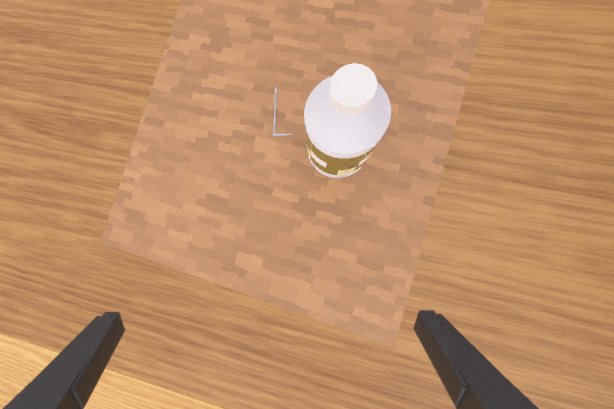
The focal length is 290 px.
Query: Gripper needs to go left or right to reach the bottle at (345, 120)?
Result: right
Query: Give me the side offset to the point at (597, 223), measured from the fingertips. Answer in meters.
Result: 0.322 meters to the right
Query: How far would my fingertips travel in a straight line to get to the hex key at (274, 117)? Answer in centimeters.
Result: 28.2 centimeters
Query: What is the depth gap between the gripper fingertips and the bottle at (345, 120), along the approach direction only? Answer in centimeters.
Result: 14.1 centimeters
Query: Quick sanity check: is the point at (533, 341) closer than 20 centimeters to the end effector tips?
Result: no
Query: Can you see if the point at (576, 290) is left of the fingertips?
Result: no
